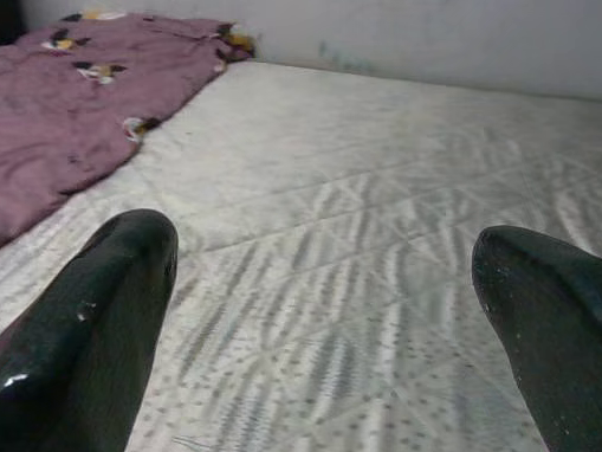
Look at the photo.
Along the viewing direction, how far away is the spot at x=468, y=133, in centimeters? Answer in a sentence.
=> The camera is separated from the spot at x=468, y=133 by 101.6 cm.
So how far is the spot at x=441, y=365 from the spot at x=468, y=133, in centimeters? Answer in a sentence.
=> A straight line from the spot at x=441, y=365 to the spot at x=468, y=133 would be 63.2 cm long.
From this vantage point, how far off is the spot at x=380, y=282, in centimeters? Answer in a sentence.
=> In this image, the depth of the spot at x=380, y=282 is roughly 63.1 cm.
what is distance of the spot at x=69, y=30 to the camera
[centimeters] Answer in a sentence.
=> The distance from the camera to the spot at x=69, y=30 is 132.4 cm.
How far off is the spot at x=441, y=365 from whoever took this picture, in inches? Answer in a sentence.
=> The camera is separated from the spot at x=441, y=365 by 20.8 in.
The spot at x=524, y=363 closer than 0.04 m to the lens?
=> no
